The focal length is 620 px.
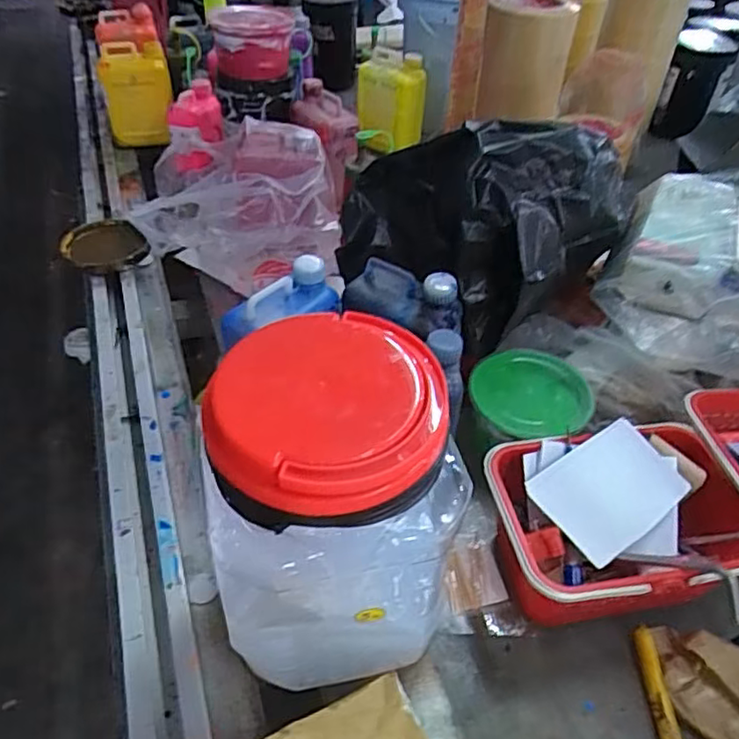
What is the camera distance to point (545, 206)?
0.55m

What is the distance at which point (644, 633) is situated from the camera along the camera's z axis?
1.584ft

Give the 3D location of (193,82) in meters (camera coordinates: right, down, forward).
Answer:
(-0.267, -0.437, 0.948)

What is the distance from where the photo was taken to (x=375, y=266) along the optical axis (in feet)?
1.90

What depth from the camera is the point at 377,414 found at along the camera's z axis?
13.04 inches

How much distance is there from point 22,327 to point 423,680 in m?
1.77

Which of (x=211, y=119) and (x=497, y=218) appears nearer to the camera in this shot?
(x=497, y=218)

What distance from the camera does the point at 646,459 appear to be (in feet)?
1.64

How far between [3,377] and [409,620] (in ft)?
5.61

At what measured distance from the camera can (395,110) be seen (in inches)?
40.54

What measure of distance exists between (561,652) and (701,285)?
34.1cm

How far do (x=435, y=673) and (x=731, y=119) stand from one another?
3.111 ft

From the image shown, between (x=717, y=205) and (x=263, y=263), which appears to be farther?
(x=263, y=263)

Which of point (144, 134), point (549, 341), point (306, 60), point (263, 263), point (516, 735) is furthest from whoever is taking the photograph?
point (306, 60)

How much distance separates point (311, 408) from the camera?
13.22 inches

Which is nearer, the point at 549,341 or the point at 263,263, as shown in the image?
the point at 549,341

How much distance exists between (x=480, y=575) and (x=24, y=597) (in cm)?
121.5

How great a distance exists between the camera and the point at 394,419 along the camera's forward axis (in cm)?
32.8

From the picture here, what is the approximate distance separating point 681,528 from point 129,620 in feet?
1.41

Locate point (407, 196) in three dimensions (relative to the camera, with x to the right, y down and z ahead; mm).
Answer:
(38, -174, 627)

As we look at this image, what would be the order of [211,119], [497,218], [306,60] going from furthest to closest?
1. [306,60]
2. [211,119]
3. [497,218]

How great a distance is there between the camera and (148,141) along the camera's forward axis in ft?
3.38

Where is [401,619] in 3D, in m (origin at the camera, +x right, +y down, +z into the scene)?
(0.021, 0.162, 0.405)
